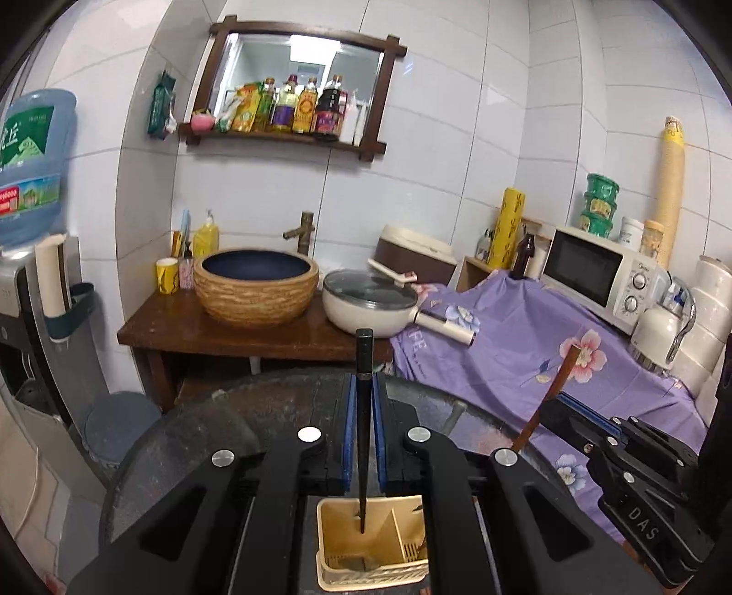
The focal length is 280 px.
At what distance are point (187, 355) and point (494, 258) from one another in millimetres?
1282

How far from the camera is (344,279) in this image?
2.734 feet

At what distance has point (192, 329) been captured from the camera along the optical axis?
2.135 feet

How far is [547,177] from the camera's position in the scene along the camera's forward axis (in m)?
0.946

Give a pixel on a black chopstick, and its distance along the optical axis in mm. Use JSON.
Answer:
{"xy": [363, 412], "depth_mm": 122}

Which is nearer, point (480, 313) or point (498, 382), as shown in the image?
point (498, 382)

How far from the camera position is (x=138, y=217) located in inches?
23.69

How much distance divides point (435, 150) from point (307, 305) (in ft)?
2.694

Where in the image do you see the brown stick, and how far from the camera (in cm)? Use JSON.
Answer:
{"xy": [549, 393], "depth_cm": 13.0}

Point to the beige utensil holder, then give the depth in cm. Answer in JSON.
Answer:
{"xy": [338, 517], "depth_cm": 20.7}

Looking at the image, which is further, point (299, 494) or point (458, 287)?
point (458, 287)

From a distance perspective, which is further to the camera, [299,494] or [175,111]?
[175,111]

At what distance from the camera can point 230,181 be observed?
0.873 meters

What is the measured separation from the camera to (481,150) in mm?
1052

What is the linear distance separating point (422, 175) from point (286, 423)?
1027 mm

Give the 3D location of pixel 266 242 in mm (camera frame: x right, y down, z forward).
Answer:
(-377, -251, 1009)

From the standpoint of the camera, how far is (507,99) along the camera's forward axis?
0.952 metres

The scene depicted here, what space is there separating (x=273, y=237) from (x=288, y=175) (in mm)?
241

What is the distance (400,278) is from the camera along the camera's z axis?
0.823 m

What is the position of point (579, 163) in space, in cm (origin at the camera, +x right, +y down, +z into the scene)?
(86.8, -58.6, 77.6)
